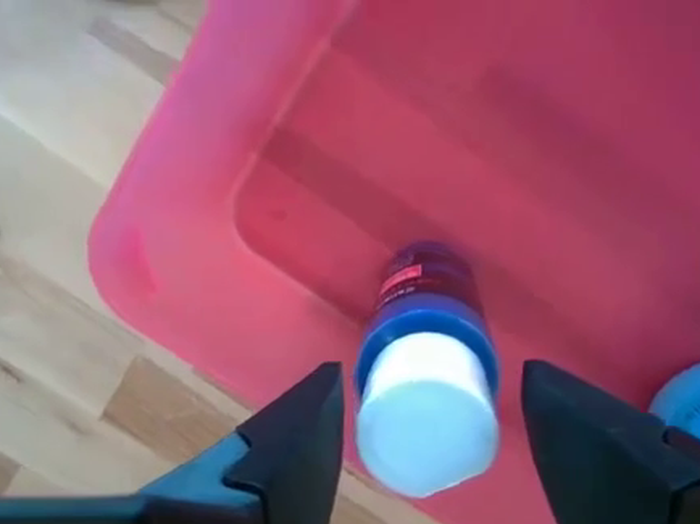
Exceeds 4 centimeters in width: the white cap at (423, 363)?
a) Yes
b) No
b
